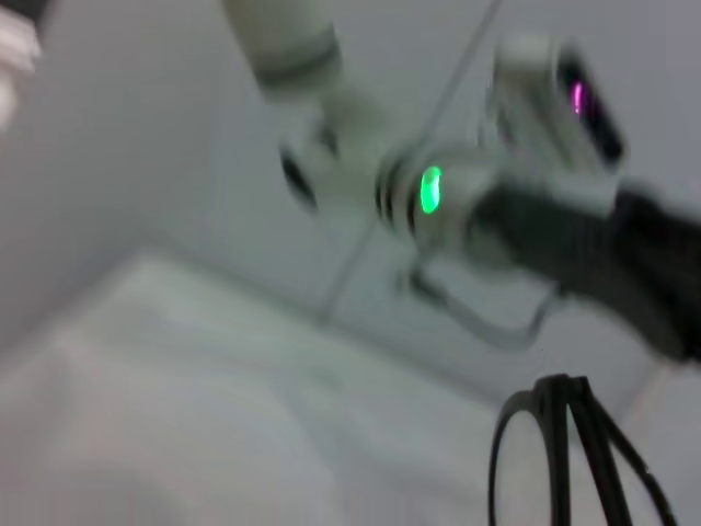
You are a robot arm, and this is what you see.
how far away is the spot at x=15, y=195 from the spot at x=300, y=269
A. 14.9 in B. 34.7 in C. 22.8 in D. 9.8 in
D
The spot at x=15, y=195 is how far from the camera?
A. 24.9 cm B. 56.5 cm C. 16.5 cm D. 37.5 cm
B
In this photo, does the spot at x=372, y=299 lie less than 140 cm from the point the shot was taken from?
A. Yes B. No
A
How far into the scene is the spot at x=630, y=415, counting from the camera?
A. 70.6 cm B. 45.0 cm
A
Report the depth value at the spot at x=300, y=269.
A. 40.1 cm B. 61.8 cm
B
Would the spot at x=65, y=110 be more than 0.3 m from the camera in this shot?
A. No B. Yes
B
